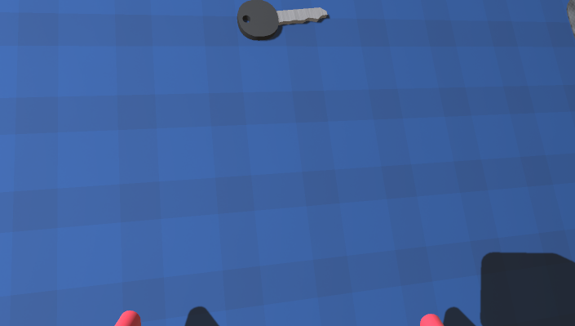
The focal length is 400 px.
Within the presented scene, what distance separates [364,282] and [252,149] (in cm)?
7.9

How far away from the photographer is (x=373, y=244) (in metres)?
0.18

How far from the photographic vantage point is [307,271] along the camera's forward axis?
175mm

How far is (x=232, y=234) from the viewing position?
0.562 ft

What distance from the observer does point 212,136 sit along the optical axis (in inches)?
7.07

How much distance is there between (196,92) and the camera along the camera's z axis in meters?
0.18

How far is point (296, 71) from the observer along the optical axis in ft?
0.65

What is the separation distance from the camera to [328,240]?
180 mm

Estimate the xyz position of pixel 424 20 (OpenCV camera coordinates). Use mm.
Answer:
(75, -79, 221)

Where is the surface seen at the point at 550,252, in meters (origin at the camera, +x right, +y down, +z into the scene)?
(0.134, 0.045, 0.204)

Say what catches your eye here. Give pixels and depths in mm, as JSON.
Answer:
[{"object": "key", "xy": [271, 18], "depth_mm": 196}]

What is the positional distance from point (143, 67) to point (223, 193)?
69mm

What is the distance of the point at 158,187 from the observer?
0.17m
